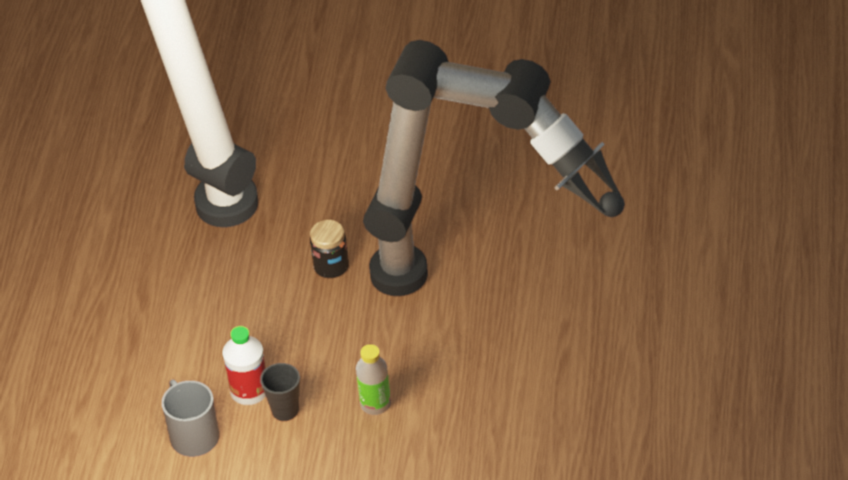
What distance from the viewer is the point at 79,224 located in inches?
171.69

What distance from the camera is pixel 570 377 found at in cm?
405.3

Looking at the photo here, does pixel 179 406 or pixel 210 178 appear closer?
pixel 179 406

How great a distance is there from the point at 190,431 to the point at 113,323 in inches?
13.79

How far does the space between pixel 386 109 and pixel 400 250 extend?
0.466 meters

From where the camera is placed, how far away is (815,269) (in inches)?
164.87

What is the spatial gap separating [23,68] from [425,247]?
3.085ft

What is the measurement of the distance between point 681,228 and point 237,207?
0.803 metres

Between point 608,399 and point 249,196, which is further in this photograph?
point 249,196

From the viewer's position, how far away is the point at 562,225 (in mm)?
4293

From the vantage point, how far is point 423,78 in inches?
149.22

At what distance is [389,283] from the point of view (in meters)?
4.176

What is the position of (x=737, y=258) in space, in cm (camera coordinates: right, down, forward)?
(55.5, 3.3, 421.5)

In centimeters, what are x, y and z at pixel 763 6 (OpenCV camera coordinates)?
(66.4, -45.7, 465.8)

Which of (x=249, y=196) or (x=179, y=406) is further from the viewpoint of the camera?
(x=249, y=196)

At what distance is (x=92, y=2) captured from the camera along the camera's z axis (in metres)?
4.776

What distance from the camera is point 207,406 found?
3999 mm
